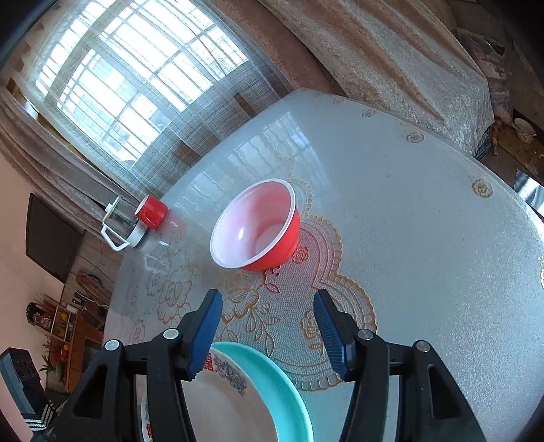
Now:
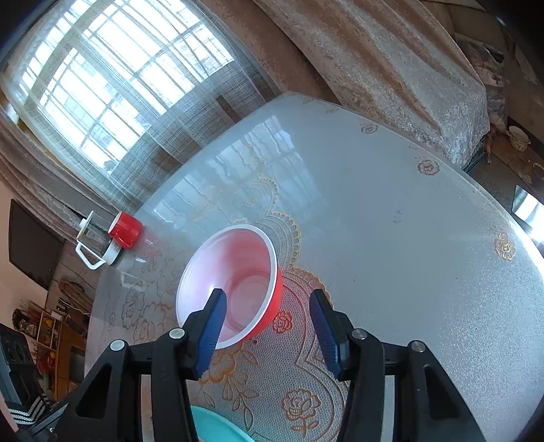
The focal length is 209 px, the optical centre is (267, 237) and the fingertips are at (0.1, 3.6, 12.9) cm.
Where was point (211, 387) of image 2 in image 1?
[235, 323]
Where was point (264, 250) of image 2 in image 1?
[286, 198]
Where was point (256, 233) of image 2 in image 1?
[281, 183]
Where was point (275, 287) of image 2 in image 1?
[292, 219]
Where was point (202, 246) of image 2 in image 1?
[234, 200]
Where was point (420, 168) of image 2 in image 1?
[408, 138]
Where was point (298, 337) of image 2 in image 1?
[313, 264]
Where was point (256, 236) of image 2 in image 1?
[280, 186]
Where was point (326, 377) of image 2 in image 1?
[339, 294]
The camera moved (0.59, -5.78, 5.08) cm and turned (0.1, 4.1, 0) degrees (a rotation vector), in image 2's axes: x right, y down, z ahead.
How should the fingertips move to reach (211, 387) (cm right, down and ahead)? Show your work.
Match in image 1: (235, 323)
Lens distortion: too large to triangulate
Depth ≈ 17.4 cm
Right of the camera ≈ -6.0 cm
Down from the camera ≈ 15.9 cm
From the fingertips = (right, down, depth) − fingertips = (-6.0, 15.9, 17.4) − (0.1, 3.6, 12.9) = (-6.1, 12.3, 4.5) cm
Would closing now pinch that exact spot? no
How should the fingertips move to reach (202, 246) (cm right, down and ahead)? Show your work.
Match in image 1: (234, 200)
Lens distortion: small
With the camera's turn undone = (234, 200) rotated by (-0.1, -4.1, 0) degrees = (218, 200)
Shift in y = 200 − 246 = -46 px
Pixels from centre = 200 − 237 = -37 px
Depth = (focal length × move down − pixels from centre × move ahead) / shift = (209 × (-5.78) − (-37) × 5.08) / (-46) = (-1208.02 − (-187.96)) / (-46) = -1020.06 / (-46) = 22.2 cm
Right of the camera ≈ -7.2 cm
Down from the camera ≈ 1.0 cm
From the fingertips = (right, down, depth) − fingertips = (-7.2, 1.0, 22.2) − (0.1, 3.6, 12.9) = (-7.3, -2.6, 9.3) cm
Would closing now pinch that exact spot? no
